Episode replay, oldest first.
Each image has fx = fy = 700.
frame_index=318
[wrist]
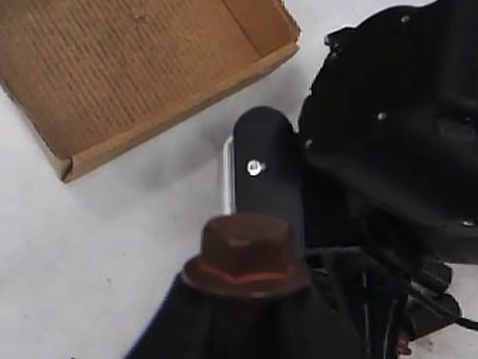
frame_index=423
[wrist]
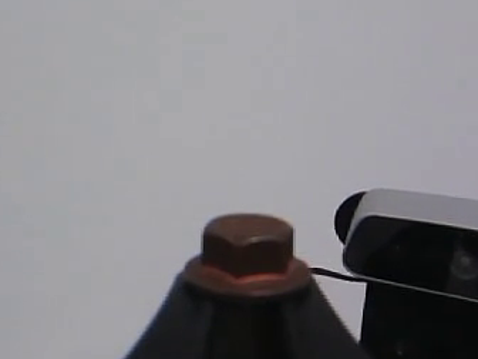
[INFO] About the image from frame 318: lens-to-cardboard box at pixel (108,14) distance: 42 centimeters.
